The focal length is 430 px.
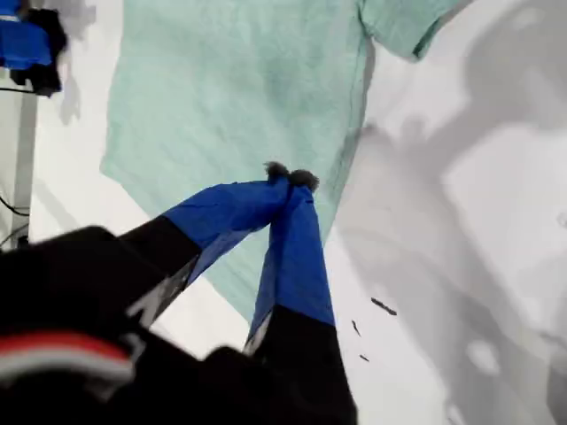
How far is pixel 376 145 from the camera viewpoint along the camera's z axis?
225 mm

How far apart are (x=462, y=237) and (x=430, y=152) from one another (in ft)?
0.14

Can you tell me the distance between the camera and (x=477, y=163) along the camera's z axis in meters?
0.20

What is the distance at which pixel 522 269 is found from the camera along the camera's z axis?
0.634 feet

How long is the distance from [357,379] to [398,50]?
180 millimetres

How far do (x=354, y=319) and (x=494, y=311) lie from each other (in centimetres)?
7.5

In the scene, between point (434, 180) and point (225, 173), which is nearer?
point (434, 180)

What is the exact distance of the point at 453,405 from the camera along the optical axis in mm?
222

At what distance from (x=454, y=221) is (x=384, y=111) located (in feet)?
0.21

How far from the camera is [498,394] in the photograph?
20.8 cm

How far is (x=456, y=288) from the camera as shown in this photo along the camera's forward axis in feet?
0.69

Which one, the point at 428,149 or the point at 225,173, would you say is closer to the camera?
the point at 428,149

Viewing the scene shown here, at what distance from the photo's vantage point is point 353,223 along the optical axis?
0.788 feet

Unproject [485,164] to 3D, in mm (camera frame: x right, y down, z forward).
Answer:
(91, -22, 195)

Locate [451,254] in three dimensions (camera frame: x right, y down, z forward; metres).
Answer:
(0.082, 0.020, 0.211)

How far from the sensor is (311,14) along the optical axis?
0.756 ft

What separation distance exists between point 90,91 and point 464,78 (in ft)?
1.22

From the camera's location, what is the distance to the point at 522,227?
0.626 feet

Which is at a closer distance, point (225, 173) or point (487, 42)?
point (487, 42)

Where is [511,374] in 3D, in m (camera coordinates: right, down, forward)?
(0.107, 0.075, 0.203)
